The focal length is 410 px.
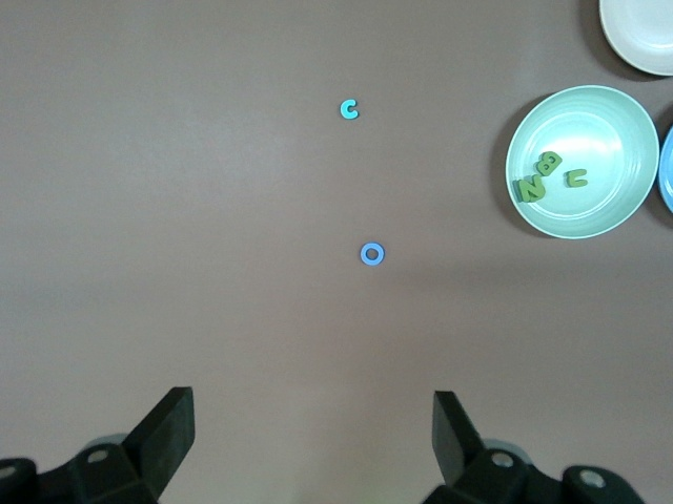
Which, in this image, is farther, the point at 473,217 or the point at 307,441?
the point at 307,441

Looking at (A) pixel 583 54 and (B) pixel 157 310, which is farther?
(B) pixel 157 310

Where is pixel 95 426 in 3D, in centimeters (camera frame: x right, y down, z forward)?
(-40.3, 28.1, 66.5)

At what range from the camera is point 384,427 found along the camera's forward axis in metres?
0.647

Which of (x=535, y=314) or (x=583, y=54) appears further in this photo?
(x=535, y=314)

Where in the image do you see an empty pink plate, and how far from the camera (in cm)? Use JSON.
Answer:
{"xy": [641, 30], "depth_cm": 51.7}

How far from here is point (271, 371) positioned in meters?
0.635

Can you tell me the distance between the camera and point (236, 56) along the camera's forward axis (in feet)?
1.783

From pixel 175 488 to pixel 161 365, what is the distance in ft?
0.742

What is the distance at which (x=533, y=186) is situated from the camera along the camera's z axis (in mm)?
550

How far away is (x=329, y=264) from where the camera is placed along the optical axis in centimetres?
59.8

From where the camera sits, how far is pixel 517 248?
1.913 feet

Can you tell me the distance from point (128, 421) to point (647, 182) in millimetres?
847

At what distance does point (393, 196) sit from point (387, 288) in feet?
0.439

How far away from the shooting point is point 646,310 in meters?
0.595

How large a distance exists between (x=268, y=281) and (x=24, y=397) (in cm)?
45.4

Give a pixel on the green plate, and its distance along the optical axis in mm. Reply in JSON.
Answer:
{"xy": [605, 121], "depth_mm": 536}

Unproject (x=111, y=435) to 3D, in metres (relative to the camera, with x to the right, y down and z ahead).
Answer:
(-0.376, 0.295, 0.667)

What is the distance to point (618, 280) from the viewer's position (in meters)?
0.588
